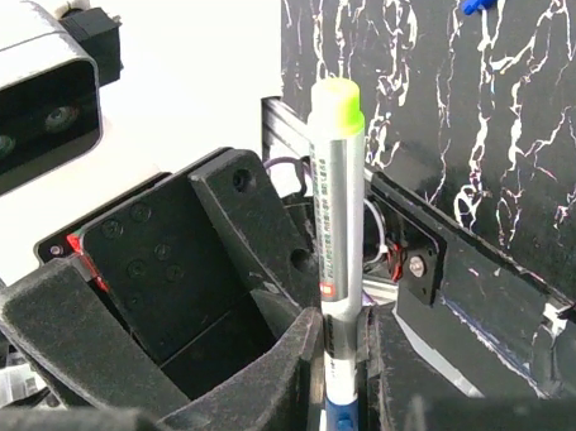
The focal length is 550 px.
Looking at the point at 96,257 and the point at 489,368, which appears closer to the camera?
the point at 96,257

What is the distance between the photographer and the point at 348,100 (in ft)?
0.314

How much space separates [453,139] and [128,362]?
1.071 ft

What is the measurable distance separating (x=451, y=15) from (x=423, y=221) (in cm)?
17.1

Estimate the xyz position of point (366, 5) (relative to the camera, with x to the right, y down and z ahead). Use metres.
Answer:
(0.072, -0.189, 0.503)

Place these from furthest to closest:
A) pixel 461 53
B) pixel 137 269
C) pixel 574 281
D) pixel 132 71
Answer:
pixel 132 71
pixel 461 53
pixel 574 281
pixel 137 269

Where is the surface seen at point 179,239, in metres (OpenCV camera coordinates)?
(-0.034, 0.008, 0.186)

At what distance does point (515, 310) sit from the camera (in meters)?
0.384

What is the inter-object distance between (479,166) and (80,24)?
12.03 inches

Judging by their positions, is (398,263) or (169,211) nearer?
(169,211)

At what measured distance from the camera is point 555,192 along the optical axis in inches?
13.00

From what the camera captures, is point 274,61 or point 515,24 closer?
point 515,24

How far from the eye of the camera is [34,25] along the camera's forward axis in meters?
0.153

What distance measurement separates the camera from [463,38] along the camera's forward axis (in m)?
0.389

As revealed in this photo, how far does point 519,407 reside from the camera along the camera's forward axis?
1.24 inches

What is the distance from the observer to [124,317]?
6.88 inches

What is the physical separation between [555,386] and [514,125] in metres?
0.184

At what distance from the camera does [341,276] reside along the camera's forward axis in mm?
126

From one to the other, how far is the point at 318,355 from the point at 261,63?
669 millimetres

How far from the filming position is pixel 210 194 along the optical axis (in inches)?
7.08

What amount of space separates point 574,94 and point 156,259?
25.9 cm

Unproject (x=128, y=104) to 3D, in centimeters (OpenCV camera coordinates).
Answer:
(-18.8, -13.2, 70.8)

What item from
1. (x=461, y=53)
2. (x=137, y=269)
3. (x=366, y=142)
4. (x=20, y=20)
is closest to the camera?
(x=20, y=20)
